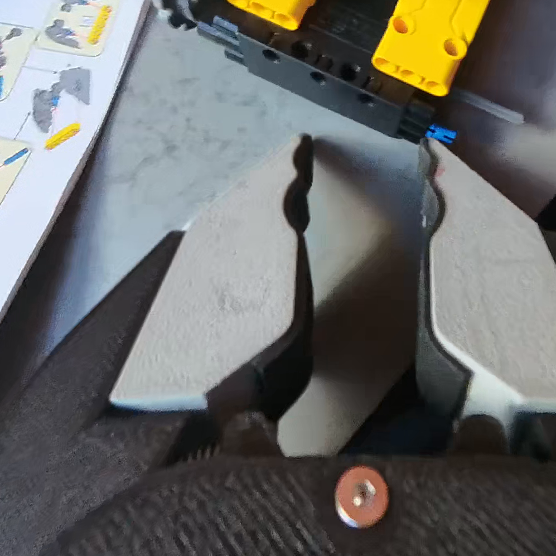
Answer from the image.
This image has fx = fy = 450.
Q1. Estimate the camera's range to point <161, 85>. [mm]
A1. I'd estimate 161 millimeters.

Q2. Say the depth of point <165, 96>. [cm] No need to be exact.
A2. Somewhere near 16 centimeters.

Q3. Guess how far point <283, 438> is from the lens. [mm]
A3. It's about 143 millimeters away.

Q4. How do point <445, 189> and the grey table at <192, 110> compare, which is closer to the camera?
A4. The closer one is point <445, 189>.

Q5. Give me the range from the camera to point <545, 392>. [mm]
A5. I'd estimate 63 millimeters.

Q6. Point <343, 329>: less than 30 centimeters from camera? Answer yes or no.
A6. yes

